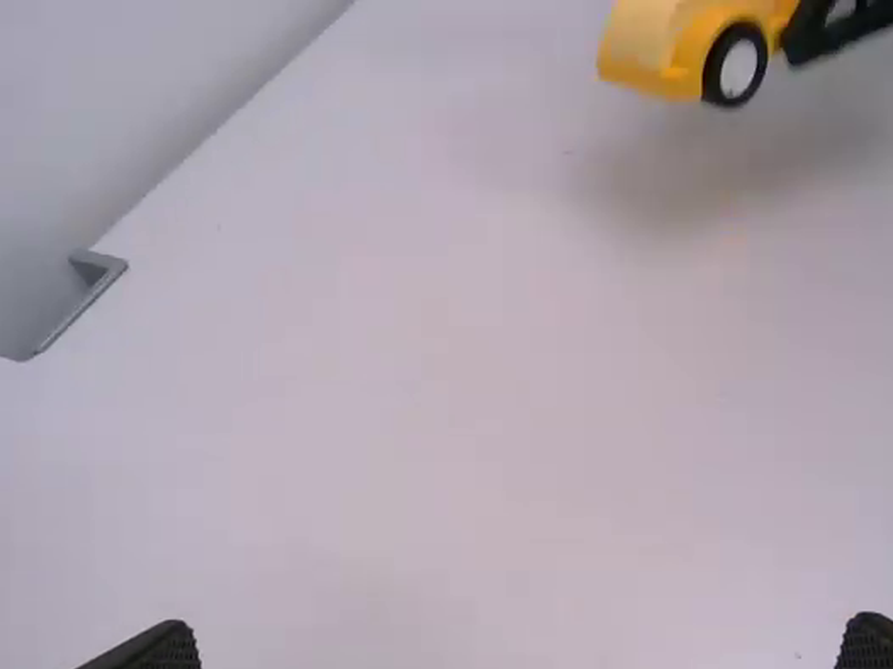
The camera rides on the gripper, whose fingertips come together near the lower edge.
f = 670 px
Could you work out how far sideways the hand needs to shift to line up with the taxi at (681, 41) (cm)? 5.4 cm to the right, roughly.
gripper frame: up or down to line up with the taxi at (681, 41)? It's up.
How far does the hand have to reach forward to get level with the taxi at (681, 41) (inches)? About 7.0 in.
